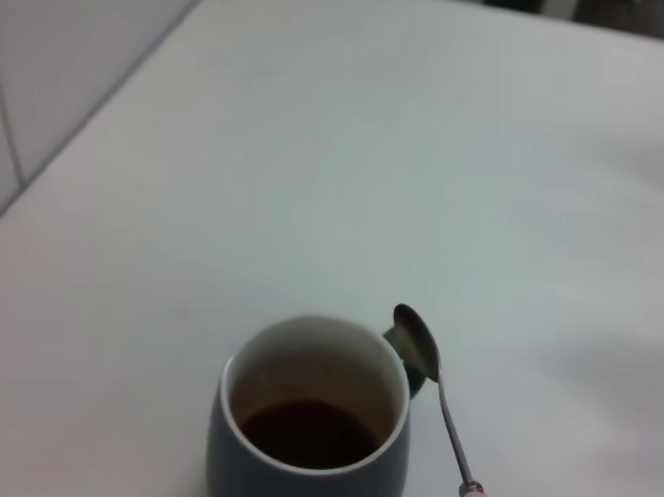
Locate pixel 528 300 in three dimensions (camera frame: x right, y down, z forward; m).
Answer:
(0.123, 0.032, 0.473)

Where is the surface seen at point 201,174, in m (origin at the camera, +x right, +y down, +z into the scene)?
(-0.094, -0.053, 0.535)

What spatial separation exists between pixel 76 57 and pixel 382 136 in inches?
9.17

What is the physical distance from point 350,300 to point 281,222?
0.081 metres

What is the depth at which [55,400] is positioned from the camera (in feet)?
1.299

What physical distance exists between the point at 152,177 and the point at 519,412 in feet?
0.961

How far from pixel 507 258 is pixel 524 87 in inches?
8.51

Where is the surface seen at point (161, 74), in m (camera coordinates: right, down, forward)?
(-0.143, -0.146, 0.623)

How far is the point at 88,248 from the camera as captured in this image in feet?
1.560

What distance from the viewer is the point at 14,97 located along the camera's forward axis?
0.473 metres

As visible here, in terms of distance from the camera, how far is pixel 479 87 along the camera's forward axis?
645mm

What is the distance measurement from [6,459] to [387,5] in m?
0.549

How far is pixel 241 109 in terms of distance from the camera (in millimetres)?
596

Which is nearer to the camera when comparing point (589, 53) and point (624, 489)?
point (624, 489)

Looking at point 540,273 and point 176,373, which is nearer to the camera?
point 176,373

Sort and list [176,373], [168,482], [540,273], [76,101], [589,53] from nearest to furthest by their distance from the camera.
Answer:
[168,482], [176,373], [540,273], [76,101], [589,53]

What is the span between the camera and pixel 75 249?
0.474 m

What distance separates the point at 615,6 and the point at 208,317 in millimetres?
1839

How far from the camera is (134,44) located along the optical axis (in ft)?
2.015

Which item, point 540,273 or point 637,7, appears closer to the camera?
point 540,273

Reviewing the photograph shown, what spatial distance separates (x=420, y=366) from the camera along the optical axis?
14.01 inches

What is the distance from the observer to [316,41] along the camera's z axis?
68.1cm

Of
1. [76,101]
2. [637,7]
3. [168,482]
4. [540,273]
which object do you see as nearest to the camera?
[168,482]
